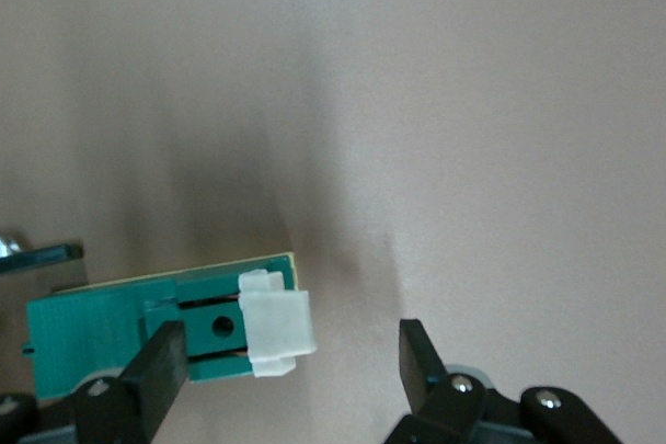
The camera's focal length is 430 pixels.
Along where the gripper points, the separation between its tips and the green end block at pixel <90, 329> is 2 centimeters.
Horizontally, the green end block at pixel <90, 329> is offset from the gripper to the left.
